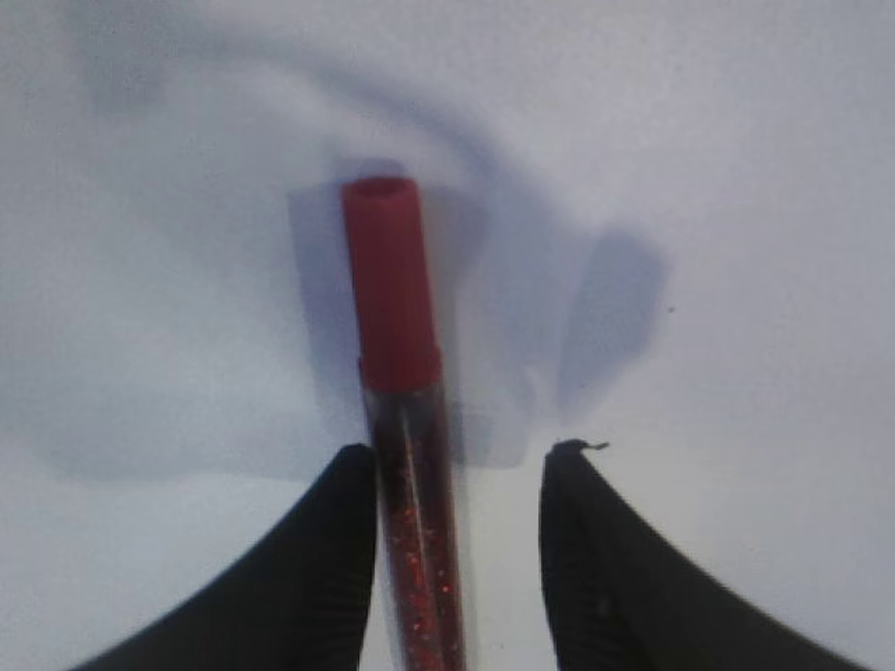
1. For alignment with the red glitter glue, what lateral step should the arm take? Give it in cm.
left 1.0 cm
